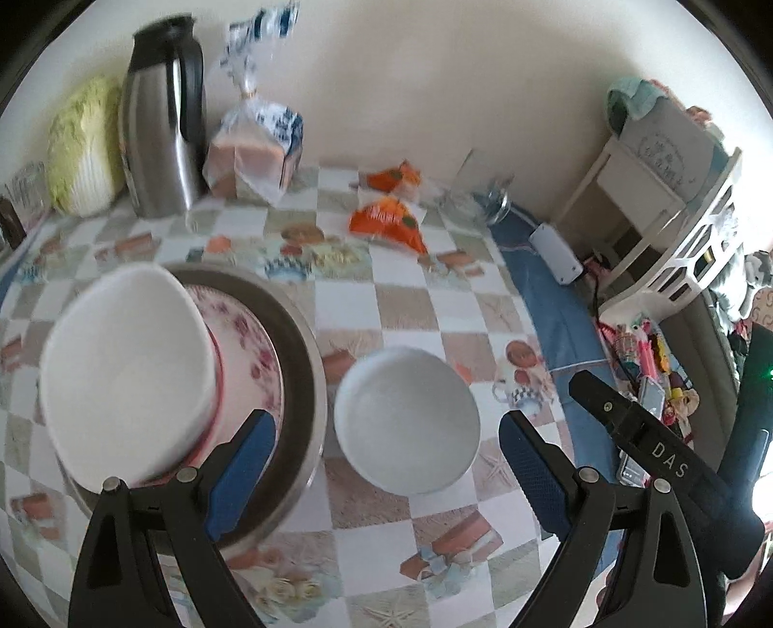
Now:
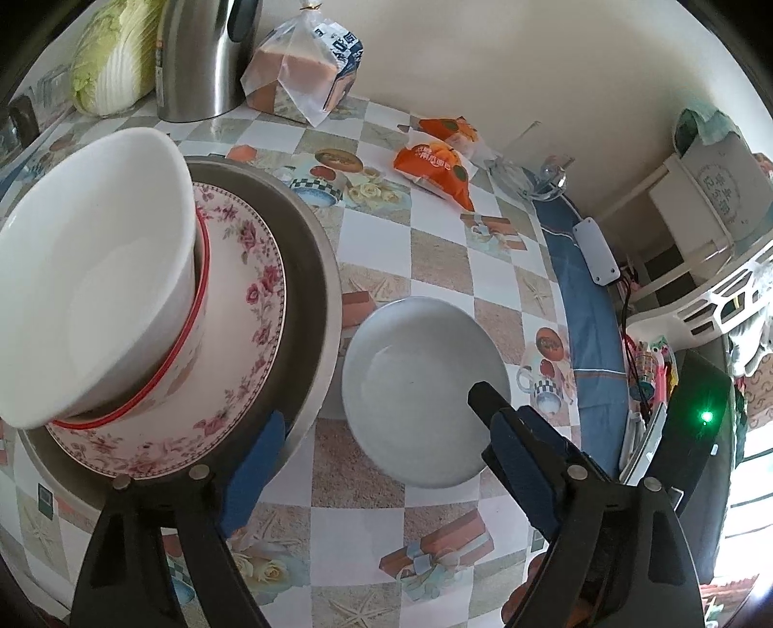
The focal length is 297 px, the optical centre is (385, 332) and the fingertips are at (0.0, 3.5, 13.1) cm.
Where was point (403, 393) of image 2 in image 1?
[391, 425]
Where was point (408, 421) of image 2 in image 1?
[398, 448]
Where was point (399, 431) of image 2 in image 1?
[394, 455]
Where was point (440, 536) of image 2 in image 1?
[449, 539]
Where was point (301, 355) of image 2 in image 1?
[300, 414]
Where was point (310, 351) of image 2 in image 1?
[306, 410]
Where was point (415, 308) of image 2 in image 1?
[384, 358]
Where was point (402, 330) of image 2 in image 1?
[380, 376]
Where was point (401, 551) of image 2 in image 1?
[416, 556]
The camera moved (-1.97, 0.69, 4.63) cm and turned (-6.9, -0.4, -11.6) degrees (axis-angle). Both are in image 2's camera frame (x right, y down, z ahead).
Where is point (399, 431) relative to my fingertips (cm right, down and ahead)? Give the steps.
Match in image 1: (394, 455)
Lens distortion: too large to triangulate
Depth by eye ≈ 18.6 cm
Right of the camera ≈ 1.0 cm
Down from the camera ≈ 6.5 cm
From the fingertips = (right, down, depth) - fingertips = (1.0, 6.5, 18.6) - (0.0, 3.5, 13.1) = (1.0, 3.0, 5.5) cm
Between the fingers? no
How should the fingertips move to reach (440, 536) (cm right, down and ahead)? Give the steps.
Match in image 1: (449, 539)
Lens distortion: too large to triangulate
Depth by eye ≈ 18.5 cm
Right of the camera ≈ 4.2 cm
Down from the camera ≈ 15.7 cm
From the fingertips = (right, down, depth) - fingertips = (4.2, 15.7, 18.5) - (0.0, 3.5, 13.1) = (4.2, 12.2, 5.4) cm
Between the fingers? no
